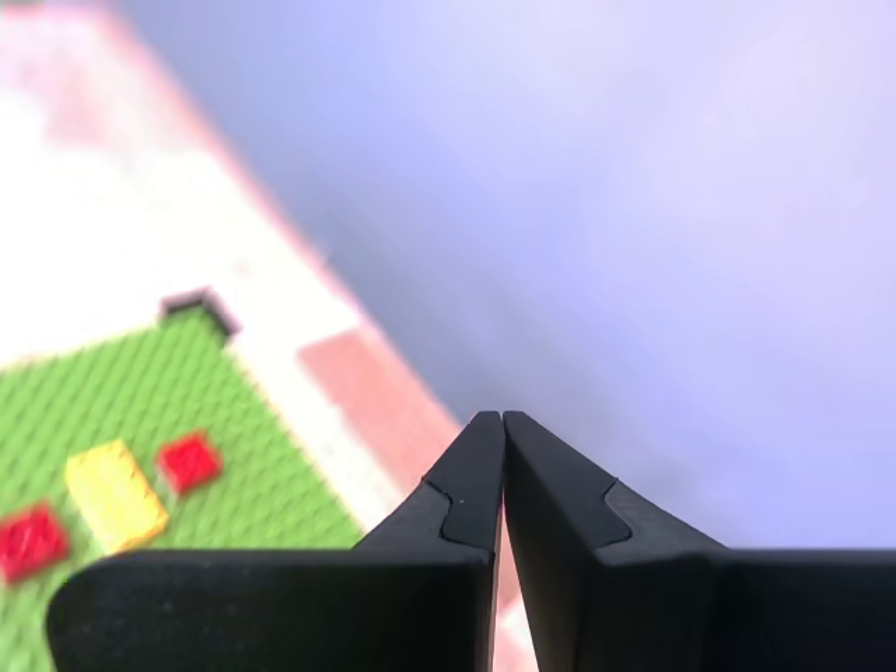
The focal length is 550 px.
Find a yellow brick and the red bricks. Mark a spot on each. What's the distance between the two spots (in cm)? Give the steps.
Yellow brick: at (116, 493), depth ≈ 34.8 cm
Red bricks: at (28, 538), depth ≈ 31.5 cm
Gap across the image ≈ 3.4 cm
Depth gap = 34.8 − 31.5 = 3.3 cm
Total distance = √(gap across the image² + depth gap²) = √(3.4² + 3.3²) = 4.7 cm
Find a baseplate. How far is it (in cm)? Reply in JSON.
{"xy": [170, 394], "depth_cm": 42.4}
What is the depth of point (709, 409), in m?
0.898
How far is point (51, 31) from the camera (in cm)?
62.5
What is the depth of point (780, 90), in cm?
69.1
